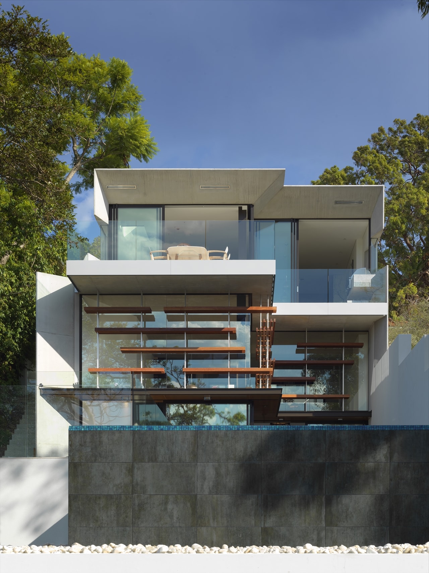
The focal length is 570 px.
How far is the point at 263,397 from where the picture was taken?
14.2 m

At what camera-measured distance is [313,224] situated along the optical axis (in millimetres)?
18469

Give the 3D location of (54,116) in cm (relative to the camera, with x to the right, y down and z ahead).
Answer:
(-413, -437, 1481)

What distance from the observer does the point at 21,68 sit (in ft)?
48.7

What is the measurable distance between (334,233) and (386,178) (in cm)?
1335

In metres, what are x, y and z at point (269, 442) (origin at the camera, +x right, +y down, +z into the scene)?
(0.79, 2.23, 8.21)

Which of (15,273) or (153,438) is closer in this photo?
(153,438)

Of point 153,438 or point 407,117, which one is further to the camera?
point 407,117

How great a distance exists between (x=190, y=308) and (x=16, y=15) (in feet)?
27.1

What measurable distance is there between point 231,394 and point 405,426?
628 centimetres

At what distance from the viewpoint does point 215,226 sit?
47.8 ft

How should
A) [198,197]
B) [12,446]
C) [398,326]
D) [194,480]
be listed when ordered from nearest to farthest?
1. [194,480]
2. [12,446]
3. [198,197]
4. [398,326]

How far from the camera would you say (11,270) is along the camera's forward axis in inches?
786

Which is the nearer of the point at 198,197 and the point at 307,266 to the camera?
the point at 198,197

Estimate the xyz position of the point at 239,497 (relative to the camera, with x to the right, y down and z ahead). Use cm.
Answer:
(36, 296, 808)

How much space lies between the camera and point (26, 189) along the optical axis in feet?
49.3

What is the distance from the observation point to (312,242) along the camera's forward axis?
20.3 metres

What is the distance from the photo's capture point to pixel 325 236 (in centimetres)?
1961

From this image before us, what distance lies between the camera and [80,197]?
91.7ft

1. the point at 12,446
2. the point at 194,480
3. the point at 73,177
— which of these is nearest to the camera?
the point at 194,480

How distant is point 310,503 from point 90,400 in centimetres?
415

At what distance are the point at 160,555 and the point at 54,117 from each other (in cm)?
1141

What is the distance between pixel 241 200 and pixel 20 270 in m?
8.26
